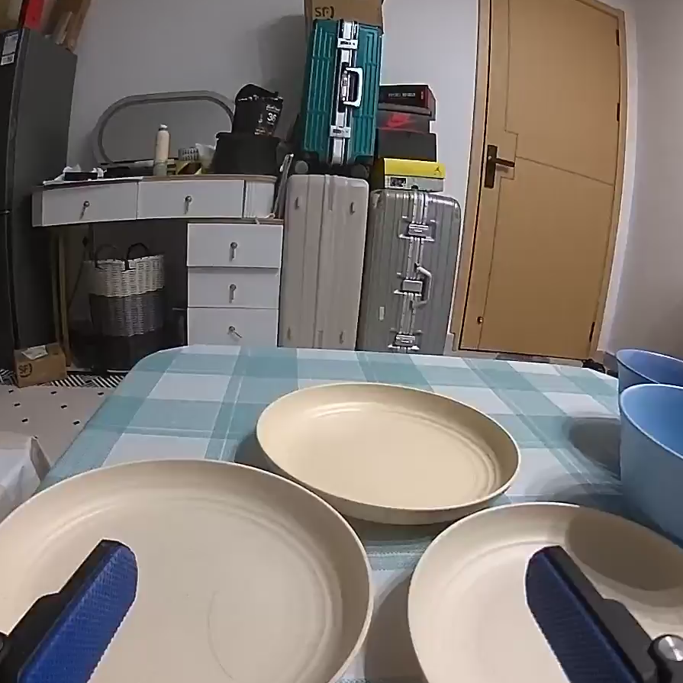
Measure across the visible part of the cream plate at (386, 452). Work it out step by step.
Physical size ≈ 23.1 cm
Edge pixels: (257, 438), (517, 468)
Size in pixels = √((517 − 257)² + (468 − 438)²) = 262 px
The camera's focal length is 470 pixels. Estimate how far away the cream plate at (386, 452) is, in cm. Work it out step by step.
Depth = focal length × physical size ÷ size in pixels = 470 × 23.1 ÷ 262 = 41.4 cm
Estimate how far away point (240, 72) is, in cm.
202.4
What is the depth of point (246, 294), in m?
2.00
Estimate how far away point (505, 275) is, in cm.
268.0
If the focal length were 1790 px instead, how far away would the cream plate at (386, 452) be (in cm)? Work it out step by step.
Depth = focal length × physical size ÷ size in pixels = 1790 × 23.1 ÷ 262 = 157.8 cm
